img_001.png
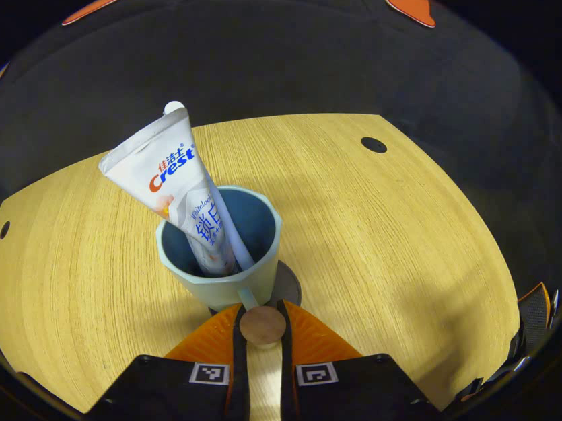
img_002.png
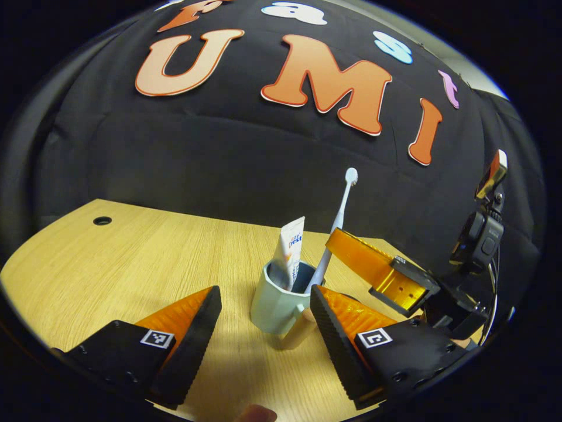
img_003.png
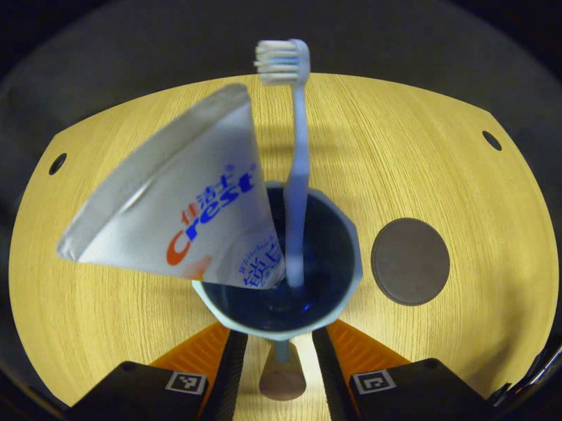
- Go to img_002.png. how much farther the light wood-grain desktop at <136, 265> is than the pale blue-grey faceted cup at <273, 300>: 6 cm.
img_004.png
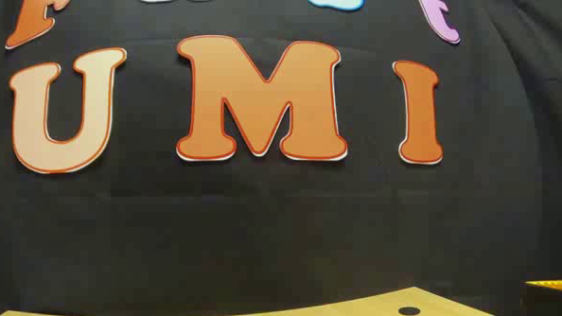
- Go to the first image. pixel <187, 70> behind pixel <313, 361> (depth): 21 cm.
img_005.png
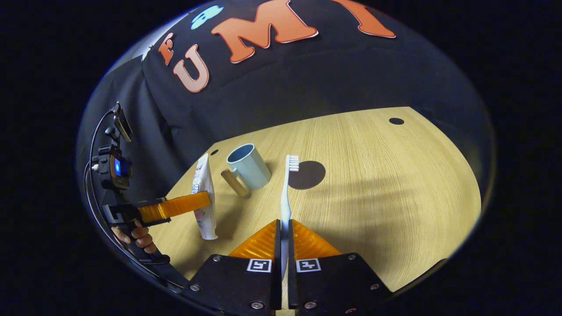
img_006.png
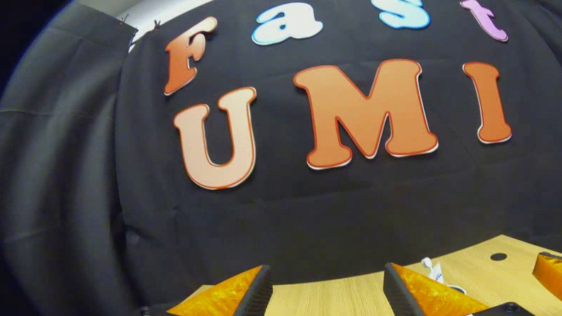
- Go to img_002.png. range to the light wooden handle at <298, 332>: 17 cm.
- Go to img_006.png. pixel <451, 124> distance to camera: 50 cm.
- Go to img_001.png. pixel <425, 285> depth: 28 cm.
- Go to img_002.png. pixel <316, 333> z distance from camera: 22 cm.
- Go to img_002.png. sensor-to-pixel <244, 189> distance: 51 cm.
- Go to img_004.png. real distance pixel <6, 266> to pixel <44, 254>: 13 cm.
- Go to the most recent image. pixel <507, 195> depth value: 43 cm.
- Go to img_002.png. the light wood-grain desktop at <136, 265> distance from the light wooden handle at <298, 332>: 30 cm.
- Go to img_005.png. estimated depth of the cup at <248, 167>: 29 cm.
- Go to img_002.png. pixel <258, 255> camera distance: 42 cm.
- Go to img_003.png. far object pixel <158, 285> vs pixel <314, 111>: Pixel <314, 111>.
